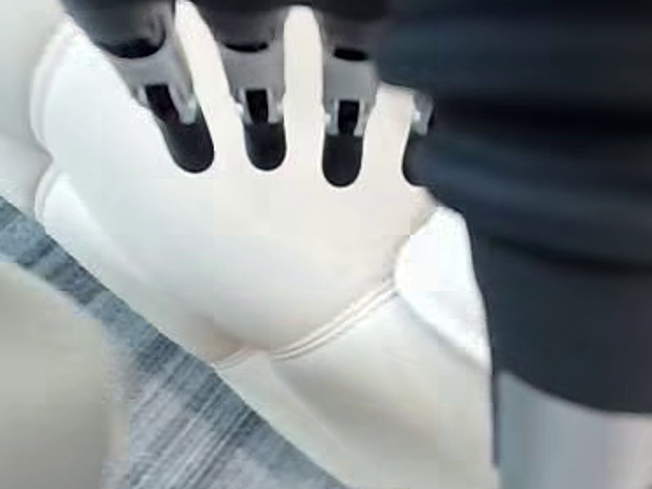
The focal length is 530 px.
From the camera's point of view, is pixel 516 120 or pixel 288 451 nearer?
pixel 516 120

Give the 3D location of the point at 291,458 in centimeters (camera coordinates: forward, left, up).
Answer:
(64.6, 4.3, -26.8)

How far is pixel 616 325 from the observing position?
0.169ft

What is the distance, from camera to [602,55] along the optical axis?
0.044m

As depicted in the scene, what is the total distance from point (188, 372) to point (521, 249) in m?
0.617

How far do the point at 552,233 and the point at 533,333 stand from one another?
13 mm

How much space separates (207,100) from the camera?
301 mm

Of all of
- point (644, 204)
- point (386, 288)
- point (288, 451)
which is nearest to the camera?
point (644, 204)

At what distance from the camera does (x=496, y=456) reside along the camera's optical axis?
0.240 ft

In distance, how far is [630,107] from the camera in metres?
0.045

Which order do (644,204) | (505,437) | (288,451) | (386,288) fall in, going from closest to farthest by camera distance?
(644,204) < (505,437) < (386,288) < (288,451)

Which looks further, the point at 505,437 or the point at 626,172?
the point at 505,437

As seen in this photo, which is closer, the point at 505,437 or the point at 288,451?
the point at 505,437

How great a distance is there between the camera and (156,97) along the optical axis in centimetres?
13.8

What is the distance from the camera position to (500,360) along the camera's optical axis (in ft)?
0.214

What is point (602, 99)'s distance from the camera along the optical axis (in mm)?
45

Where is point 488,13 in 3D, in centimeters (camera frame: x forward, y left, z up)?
(4.8, -1.4, 2.0)

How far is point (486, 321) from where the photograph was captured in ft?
0.216

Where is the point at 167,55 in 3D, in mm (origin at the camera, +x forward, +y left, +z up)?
(120, 35, 41)
